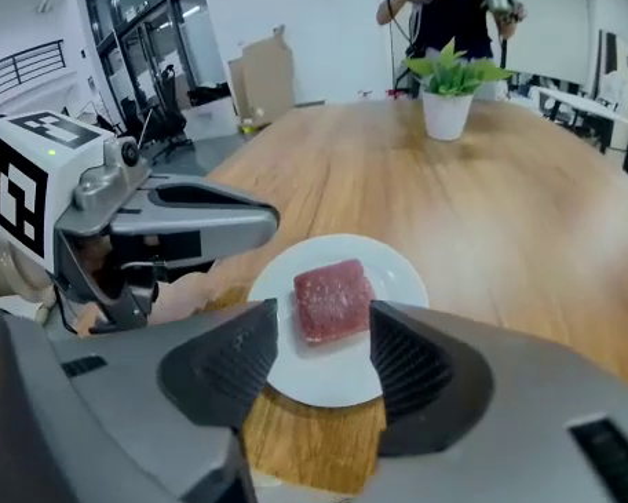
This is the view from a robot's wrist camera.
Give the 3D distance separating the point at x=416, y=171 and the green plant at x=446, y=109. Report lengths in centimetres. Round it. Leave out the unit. 17
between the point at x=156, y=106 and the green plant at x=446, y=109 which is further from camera point at x=156, y=106
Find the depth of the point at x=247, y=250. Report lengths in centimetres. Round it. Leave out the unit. 14
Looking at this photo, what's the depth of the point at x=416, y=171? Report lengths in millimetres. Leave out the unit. 299
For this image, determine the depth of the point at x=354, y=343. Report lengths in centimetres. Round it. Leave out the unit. 16
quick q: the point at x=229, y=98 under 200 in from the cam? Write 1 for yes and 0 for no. 1
